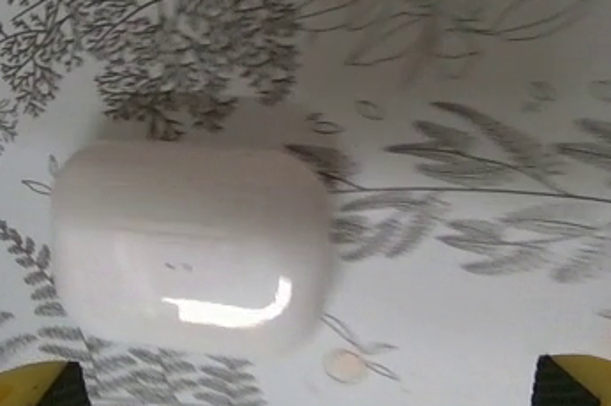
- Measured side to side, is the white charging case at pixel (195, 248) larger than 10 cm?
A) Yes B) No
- B
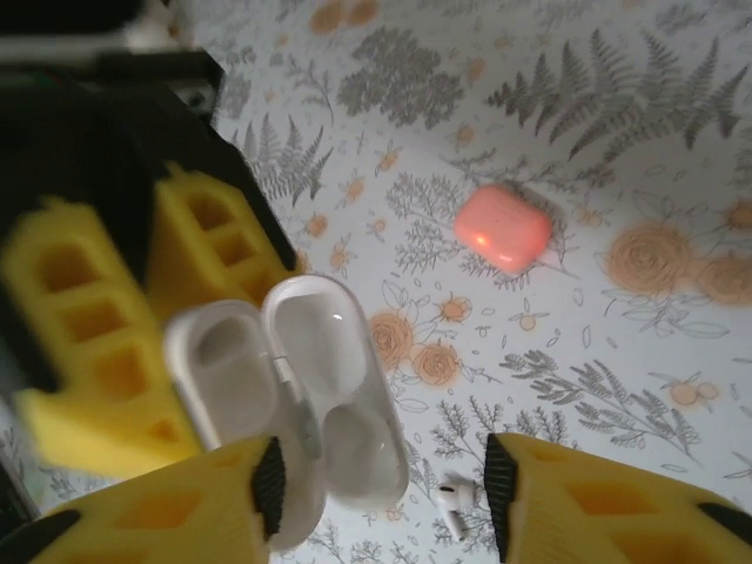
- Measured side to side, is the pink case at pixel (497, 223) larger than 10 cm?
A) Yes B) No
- B
